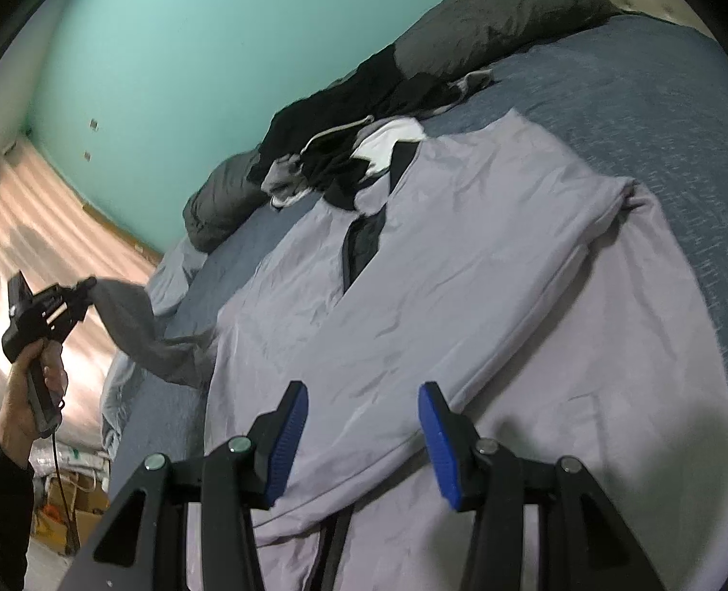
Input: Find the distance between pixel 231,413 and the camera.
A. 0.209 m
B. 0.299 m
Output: B
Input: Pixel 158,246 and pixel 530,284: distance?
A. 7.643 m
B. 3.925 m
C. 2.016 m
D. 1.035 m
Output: C
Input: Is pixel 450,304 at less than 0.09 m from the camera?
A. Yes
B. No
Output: B
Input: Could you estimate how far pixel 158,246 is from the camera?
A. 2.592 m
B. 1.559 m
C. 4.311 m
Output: B
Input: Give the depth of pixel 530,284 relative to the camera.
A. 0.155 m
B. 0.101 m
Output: A
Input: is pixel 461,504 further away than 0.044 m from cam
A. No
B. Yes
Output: B
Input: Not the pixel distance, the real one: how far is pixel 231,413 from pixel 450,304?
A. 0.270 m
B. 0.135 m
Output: A
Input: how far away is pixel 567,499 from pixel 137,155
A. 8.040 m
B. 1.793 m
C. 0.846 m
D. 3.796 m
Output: B
